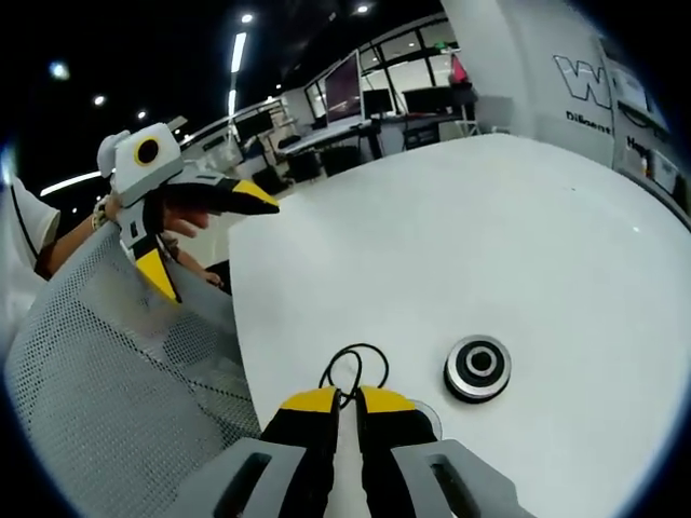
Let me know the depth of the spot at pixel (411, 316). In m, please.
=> It's roughly 0.174 meters from the lens.
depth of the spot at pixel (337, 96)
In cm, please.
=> Roughly 62.0 centimeters from the viewpoint.
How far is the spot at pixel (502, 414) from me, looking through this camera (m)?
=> 0.095 meters from the camera.
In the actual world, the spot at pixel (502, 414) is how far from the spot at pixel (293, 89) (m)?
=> Straight line: 5.954 meters.
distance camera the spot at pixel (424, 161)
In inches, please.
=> Looks like 19.3 inches.
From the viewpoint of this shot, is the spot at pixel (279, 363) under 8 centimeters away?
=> nope
